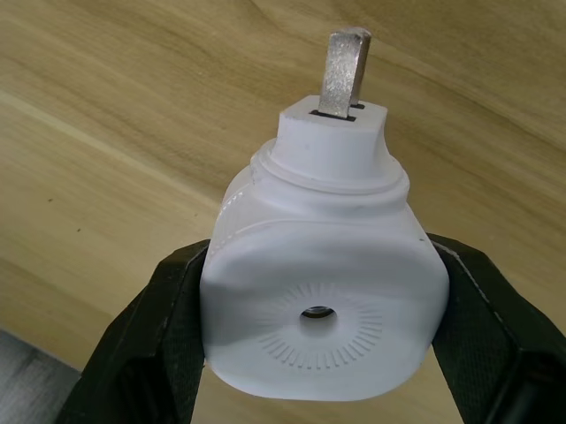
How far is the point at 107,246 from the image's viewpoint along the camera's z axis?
160 millimetres

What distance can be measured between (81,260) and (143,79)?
93 mm

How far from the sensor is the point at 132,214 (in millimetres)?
153

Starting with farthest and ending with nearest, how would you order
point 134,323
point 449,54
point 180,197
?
point 180,197 → point 449,54 → point 134,323

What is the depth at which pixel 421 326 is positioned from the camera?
3.08 inches

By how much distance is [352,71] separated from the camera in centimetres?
7.1

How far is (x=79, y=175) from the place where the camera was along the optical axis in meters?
0.151

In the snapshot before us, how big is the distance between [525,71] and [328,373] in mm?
111

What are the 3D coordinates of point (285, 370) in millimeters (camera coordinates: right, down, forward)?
(0, 40, 84)

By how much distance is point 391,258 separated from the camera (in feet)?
0.223

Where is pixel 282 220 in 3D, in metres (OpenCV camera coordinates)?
(0.000, 0.002, 0.070)

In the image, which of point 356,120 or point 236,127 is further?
point 236,127

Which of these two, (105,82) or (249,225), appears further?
(105,82)

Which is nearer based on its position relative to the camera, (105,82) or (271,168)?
(271,168)

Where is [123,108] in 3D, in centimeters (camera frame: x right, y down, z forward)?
(-6.5, -4.0, 13.8)

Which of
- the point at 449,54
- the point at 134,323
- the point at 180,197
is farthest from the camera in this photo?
the point at 180,197

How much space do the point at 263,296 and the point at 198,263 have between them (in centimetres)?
1.8

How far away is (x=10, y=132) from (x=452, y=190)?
0.184 meters

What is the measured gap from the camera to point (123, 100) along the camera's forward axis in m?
0.136

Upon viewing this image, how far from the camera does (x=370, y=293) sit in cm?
7.4

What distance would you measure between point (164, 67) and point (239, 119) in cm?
3.4

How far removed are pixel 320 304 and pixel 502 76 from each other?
9.7cm

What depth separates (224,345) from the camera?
0.260 feet
